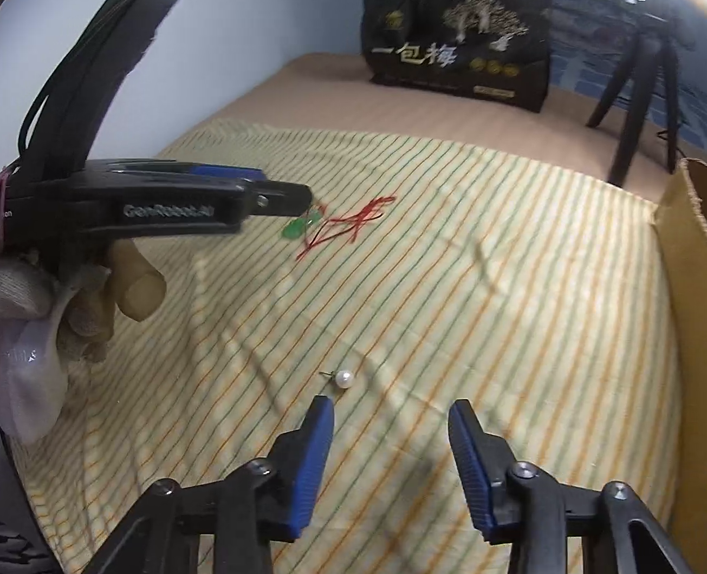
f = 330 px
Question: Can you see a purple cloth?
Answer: no

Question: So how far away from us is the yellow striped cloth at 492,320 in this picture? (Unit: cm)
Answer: 15.7 cm

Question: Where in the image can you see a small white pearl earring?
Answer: 343,378

